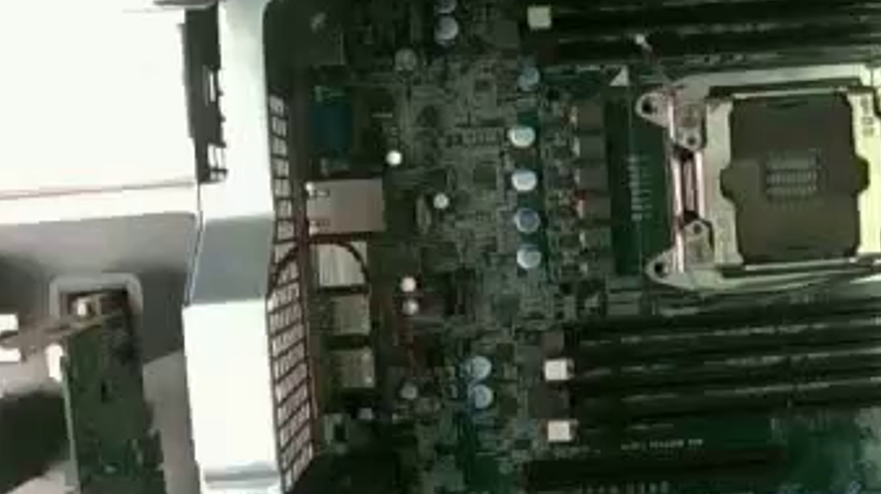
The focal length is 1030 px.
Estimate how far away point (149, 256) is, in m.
0.36
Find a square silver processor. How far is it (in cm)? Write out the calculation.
Location: (791, 172)
Edge pixels: (783, 70), (796, 283)
Size in the image = √((796 − 783)² + (283 − 70)²) = 213 px
Physical size ≈ 7.4 cm
Distance from the camera = focal length × physical size ÷ size in the image = 1030 × 7.4 ÷ 213 = 35.8 cm
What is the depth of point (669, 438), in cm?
35.8
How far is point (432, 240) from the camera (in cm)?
35.6
